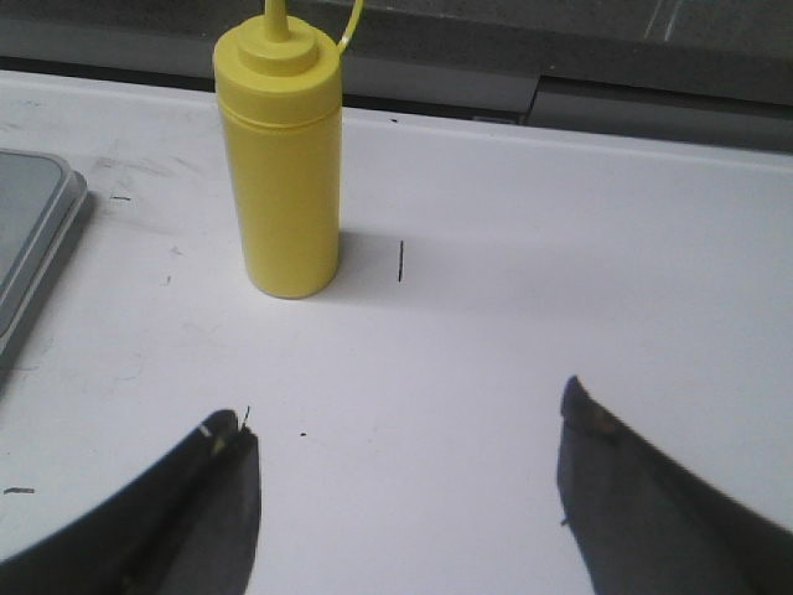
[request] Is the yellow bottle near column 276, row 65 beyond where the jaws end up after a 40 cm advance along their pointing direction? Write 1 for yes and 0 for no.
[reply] 0
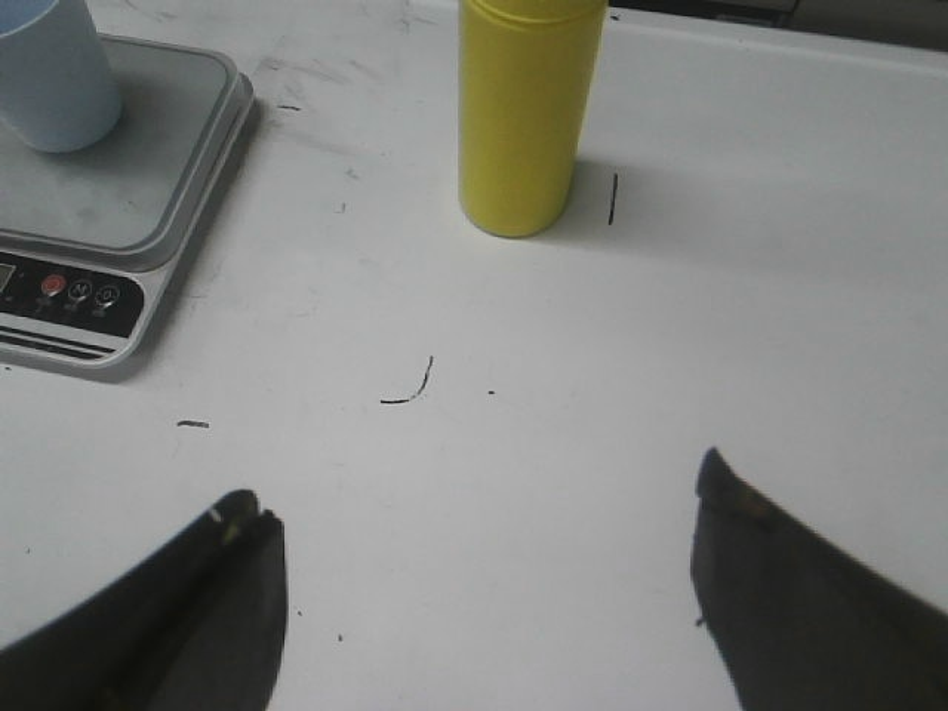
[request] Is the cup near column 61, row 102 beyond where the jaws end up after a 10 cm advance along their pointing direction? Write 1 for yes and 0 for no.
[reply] 1
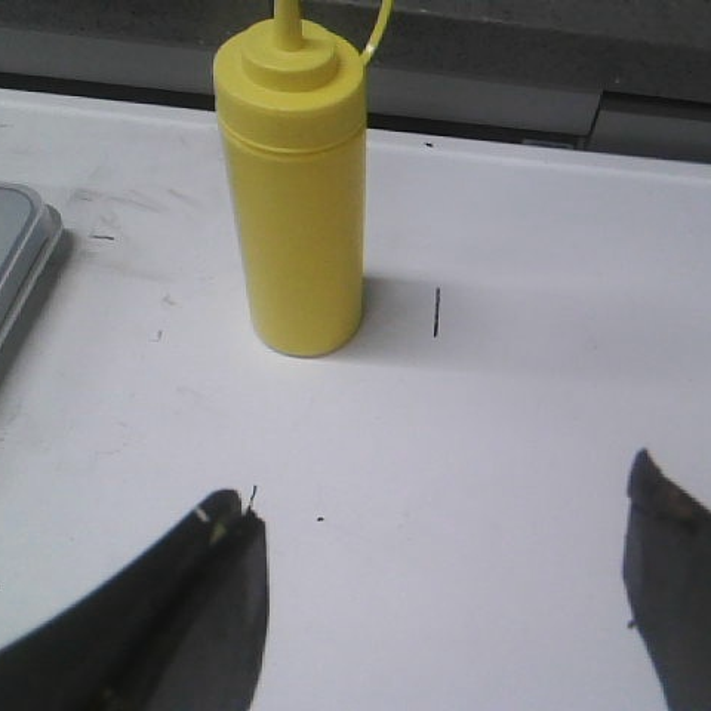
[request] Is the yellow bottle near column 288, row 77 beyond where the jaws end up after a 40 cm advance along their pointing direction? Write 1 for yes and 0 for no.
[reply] 0
